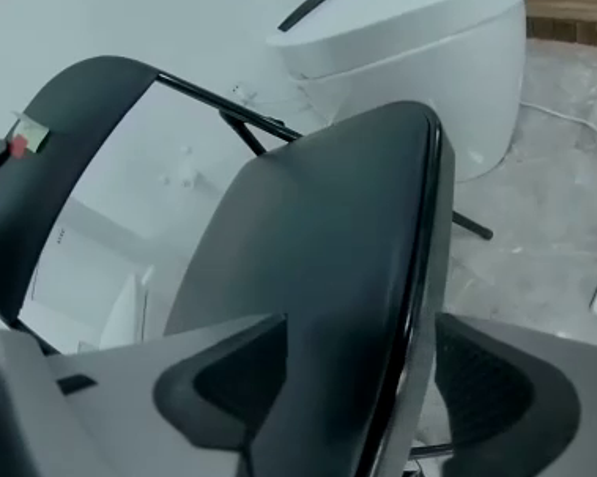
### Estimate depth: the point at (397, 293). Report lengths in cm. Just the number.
10.8

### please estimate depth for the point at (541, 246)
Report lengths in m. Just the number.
0.349

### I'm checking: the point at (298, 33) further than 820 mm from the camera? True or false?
False

